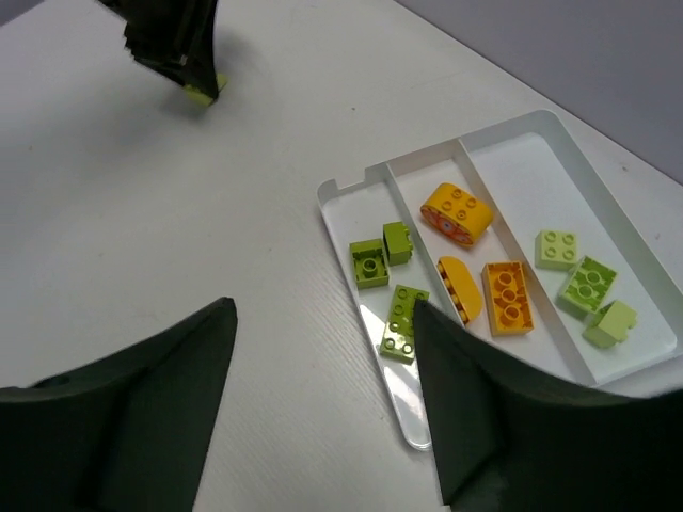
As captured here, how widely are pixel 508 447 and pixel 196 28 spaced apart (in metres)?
0.487

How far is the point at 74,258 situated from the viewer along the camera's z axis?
45.5 cm

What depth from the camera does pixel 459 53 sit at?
1.697ft

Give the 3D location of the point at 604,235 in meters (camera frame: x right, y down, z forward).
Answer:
(0.259, -0.027, 0.409)

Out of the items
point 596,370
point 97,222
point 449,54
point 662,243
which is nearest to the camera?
point 596,370

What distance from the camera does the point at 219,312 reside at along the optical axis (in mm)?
137

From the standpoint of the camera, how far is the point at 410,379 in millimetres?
374

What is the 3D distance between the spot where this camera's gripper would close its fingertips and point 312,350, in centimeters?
25.4

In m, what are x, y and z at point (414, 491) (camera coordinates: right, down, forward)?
(0.060, 0.188, 0.341)

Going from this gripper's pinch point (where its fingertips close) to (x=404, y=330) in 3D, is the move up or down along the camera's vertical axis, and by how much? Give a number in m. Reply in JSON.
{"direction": "down", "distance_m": 0.044}

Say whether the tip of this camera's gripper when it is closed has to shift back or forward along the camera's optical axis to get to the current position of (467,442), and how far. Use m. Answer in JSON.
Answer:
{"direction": "back", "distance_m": 0.054}

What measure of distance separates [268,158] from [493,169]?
251 mm

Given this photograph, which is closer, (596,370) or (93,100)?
(596,370)

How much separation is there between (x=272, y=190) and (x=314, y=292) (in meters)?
0.131

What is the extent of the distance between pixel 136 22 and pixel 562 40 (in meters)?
0.429

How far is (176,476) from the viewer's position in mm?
102

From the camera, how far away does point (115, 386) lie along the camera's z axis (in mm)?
75

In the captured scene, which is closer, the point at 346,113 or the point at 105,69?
the point at 346,113

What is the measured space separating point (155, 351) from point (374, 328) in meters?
0.311

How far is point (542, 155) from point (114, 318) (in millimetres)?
482

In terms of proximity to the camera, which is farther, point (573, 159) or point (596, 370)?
point (573, 159)

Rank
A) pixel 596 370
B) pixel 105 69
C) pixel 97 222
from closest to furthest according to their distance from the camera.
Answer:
pixel 596 370 → pixel 97 222 → pixel 105 69

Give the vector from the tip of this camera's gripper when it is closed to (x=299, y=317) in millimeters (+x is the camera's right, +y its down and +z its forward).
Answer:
(-35, 37, 258)

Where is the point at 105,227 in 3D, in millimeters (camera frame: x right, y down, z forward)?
(-267, -39, 467)

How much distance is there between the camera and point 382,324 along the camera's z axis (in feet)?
1.297

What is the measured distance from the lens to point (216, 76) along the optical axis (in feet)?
1.644

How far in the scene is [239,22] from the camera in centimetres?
57.6
